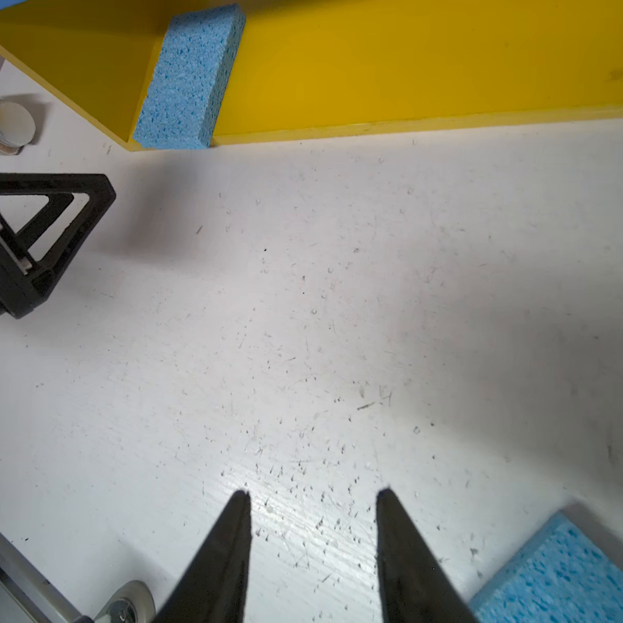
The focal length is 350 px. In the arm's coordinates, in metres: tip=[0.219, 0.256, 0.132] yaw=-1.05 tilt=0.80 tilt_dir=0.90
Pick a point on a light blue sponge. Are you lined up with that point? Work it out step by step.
Light blue sponge: pixel (180, 109)
Going straight down, the gripper lands at: (384, 452)
Gap right in the image ≈ -0.150 m
Gap up in the image ≈ 0.251 m
Image right, in the arm's axes = (cos(yaw), sin(yaw)) = (cos(-1.05), sin(-1.05)) = (0.498, -0.867)
Image up, in the arm's axes = (-sin(yaw), cos(yaw)) = (0.867, 0.498)
Move = gap right × image right + gap up × image up = -0.150 × (0.498, -0.867) + 0.251 × (0.867, 0.498) = (0.143, 0.255) m
Target = tip + move = (0.219, 0.256) + (0.143, 0.255) = (0.362, 0.511) m
Length of the move = √(0.143² + 0.255²) = 0.292 m
Lined up (within 0.02 m)? 0.292 ≥ 0.02, so no
